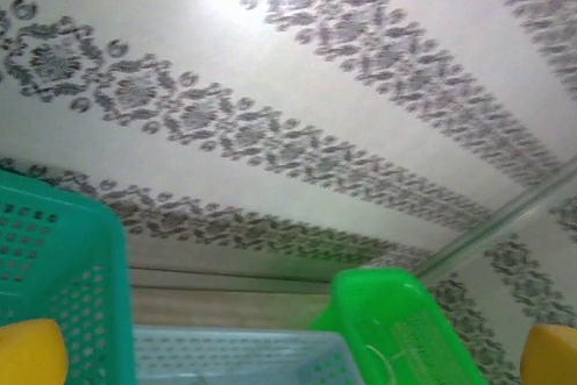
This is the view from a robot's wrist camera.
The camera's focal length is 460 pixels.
Looking at this photo, what's the depth of the teal basket at (19, 248)? Reply in plain English.
Somewhere near 36.5 centimetres.

Sideways distance, fingertips to the teal basket at (19, 248)? Reply in plain English.
That's 22.0 centimetres left.

